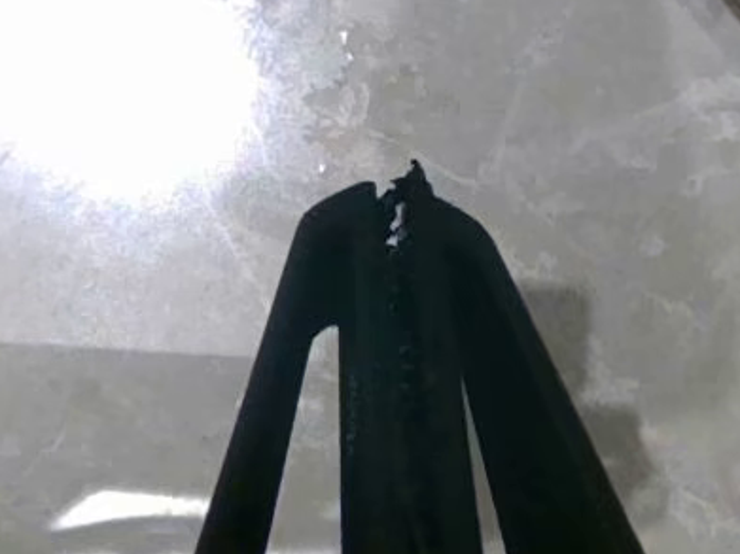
Input: Where along the depth axis is the spot at column 517, row 199, counting from the camera, in millimeters?
Output: About 558mm from the camera.
Input: How far does the spot at column 165, row 398 lie from the point of view of this shot, in millimeters?
Output: The depth is 555mm.
Input: How far is the spot at column 617, row 186 from where the picture was taken, in millimeters?
Output: Maybe 561mm.
Input: what depth is the spot at column 57, row 275 at
I need it in millimeters.
Output: Maybe 549mm.
